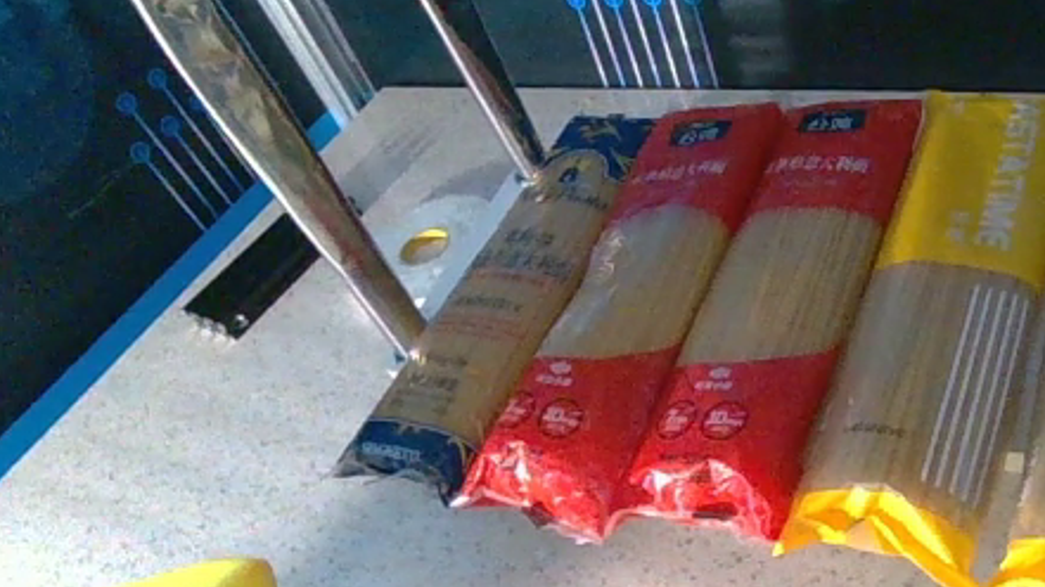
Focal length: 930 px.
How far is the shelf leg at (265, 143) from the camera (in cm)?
42.0
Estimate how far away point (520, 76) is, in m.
0.870
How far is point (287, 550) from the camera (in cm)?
54.9
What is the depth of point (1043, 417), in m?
0.367
